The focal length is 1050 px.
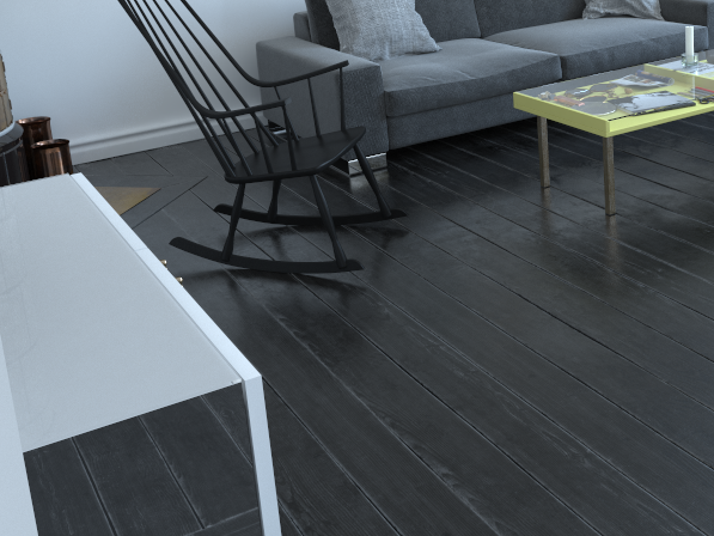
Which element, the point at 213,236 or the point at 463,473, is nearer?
the point at 463,473

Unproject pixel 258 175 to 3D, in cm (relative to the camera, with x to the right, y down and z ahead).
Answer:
(-34, -32, 364)

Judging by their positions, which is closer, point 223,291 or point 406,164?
point 223,291

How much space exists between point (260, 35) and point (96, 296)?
436 cm

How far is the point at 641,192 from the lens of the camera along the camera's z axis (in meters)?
4.14

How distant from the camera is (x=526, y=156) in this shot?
4.71m

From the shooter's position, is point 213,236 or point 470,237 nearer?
point 470,237

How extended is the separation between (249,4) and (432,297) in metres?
2.59

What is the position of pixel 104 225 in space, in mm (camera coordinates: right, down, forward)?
(-2236, -393, 9634)

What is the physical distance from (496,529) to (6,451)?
1839mm

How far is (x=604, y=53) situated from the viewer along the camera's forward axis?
5.05 m

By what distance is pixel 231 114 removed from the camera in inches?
140

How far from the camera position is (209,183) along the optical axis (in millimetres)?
4803

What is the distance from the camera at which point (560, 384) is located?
2853 mm

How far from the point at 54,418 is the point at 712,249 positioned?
21.0 ft

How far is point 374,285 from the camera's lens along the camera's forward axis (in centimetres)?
358

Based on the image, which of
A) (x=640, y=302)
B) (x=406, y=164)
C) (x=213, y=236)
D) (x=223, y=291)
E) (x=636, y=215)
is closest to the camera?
(x=640, y=302)

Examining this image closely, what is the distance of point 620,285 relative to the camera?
337 cm

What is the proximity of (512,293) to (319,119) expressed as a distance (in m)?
1.72

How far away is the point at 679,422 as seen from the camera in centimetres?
262

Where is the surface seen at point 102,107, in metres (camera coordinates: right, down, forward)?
(-1.26, -0.80, 5.27)

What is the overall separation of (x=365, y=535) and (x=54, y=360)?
7052mm

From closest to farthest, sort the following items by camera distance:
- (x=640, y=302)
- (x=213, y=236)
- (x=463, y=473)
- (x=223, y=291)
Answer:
(x=463, y=473) < (x=640, y=302) < (x=223, y=291) < (x=213, y=236)
